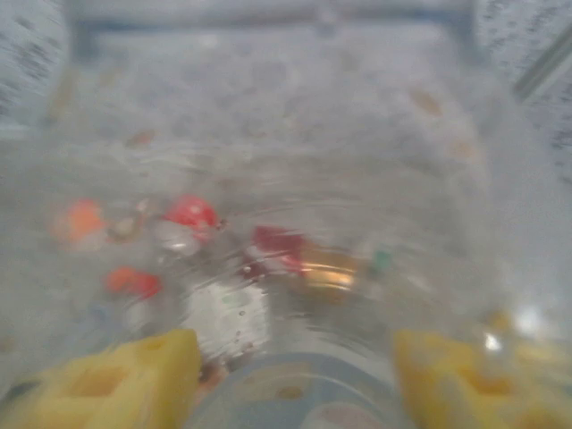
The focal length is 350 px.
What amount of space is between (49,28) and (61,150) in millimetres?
154

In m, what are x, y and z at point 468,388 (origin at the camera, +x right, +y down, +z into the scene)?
(0.032, 0.031, 0.063)

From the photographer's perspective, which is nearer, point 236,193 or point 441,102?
point 236,193

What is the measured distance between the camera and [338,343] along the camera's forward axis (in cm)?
43.7

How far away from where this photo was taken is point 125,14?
0.409m

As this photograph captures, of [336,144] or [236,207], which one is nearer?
[236,207]

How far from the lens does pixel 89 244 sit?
1.347 ft

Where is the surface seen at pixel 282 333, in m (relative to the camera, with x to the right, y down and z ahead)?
(-0.008, 0.127, 0.374)

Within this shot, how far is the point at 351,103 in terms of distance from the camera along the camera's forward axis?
2.068 ft

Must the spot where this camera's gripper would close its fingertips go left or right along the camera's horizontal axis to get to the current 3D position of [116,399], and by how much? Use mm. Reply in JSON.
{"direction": "left", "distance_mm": 31}

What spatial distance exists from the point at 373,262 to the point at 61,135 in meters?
0.491

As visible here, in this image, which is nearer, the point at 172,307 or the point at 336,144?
the point at 172,307

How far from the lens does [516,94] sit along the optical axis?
716mm

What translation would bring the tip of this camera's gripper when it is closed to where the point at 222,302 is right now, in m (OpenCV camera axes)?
(-0.073, 0.057, 0.277)

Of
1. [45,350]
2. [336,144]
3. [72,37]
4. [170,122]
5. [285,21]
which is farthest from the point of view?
[336,144]

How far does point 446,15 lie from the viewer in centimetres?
53.5

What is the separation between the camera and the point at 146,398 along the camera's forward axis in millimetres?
62

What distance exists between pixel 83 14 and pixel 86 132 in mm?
169

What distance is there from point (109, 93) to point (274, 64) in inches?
9.36

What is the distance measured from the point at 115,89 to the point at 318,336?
42.8 cm

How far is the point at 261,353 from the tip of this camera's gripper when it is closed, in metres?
0.283

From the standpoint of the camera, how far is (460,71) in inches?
25.24

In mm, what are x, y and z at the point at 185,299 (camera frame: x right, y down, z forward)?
(-108, 87, 359)

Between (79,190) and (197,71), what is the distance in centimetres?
22.6

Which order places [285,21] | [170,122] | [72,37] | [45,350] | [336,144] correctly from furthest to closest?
[336,144] > [170,122] > [285,21] > [72,37] > [45,350]

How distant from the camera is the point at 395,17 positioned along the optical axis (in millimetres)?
513

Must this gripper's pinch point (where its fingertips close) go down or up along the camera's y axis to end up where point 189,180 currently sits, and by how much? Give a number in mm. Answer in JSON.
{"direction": "up", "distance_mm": 85}
